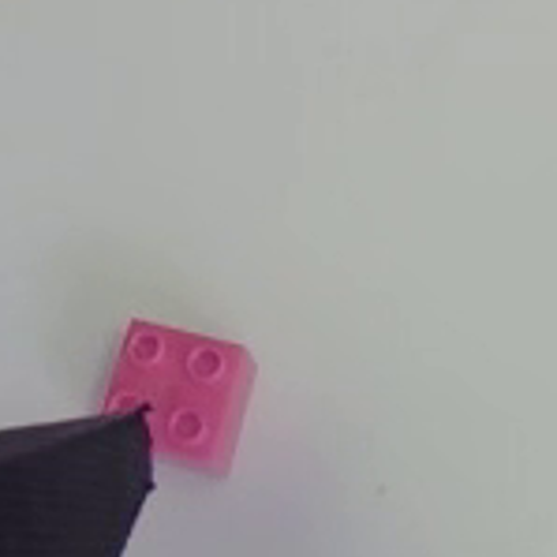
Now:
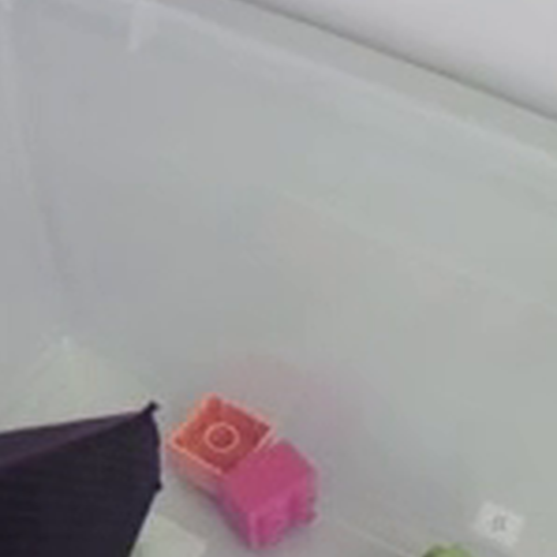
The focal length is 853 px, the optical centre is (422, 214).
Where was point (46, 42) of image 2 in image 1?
out of view
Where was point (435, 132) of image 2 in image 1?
out of view
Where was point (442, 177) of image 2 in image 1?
out of view
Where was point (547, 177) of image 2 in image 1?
out of view
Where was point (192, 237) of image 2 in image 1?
out of view
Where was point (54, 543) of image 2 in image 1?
on the gripper
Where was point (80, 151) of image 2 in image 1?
out of view
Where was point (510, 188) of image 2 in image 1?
out of view
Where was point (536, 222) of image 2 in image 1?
out of view
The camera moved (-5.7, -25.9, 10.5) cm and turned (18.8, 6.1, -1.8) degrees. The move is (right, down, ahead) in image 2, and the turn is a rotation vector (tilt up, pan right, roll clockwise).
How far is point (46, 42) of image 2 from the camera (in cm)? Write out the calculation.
In image 1: out of view, so can't triangulate
Depth ≈ 26.3 cm
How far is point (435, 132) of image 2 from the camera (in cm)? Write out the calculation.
In image 1: out of view, so can't triangulate
Depth ≈ 22.4 cm
